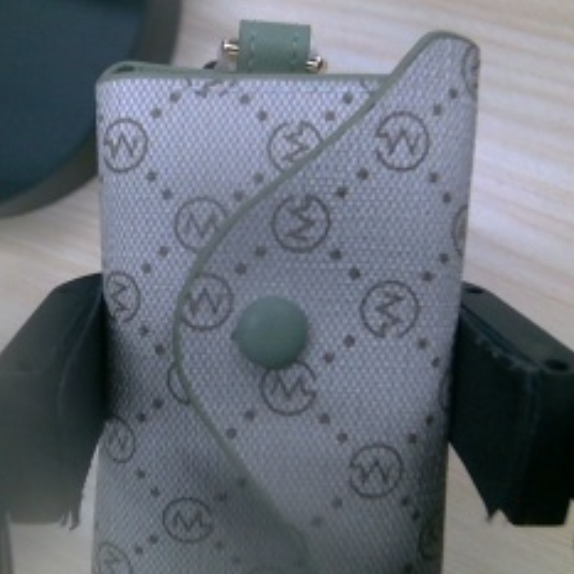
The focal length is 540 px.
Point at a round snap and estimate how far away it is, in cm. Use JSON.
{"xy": [269, 333], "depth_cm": 7.7}
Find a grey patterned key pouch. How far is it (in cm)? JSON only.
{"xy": [287, 173], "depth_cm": 7.5}
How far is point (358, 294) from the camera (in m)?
0.08
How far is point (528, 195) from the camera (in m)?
0.16
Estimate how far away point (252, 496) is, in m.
0.08
